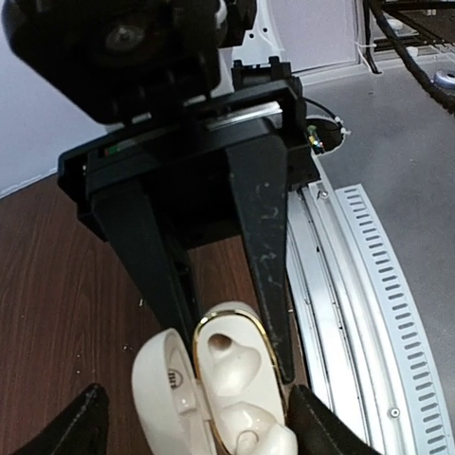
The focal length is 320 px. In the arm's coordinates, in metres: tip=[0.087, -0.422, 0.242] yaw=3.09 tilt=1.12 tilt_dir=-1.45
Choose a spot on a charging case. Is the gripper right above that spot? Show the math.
Charging case: at (233, 400)
Spot straight below the gripper: (197, 402)
Offset right in the image: about 0.013 m
Offset up in the image: about -0.001 m
Image right, in the arm's axes = (cos(yaw), sin(yaw)) = (cos(3.09), sin(3.09)) = (-0.999, 0.052)
Image up, in the arm's axes = (-sin(yaw), cos(yaw)) = (-0.052, -0.999)
Move = offset right * image right + offset up * image up = 0.013 * (-0.999, 0.052) + (-0.001) * (-0.052, -0.999) = (-0.013, 0.002) m
Goal = tip + move = (0.087, -0.422) + (-0.013, 0.002) = (0.074, -0.420) m
Distance to move = sqrt((-0.013)^2 + 0.002^2) = 0.013 m
Lined up (within 0.02 m)? 0.013 < 0.02, so yes
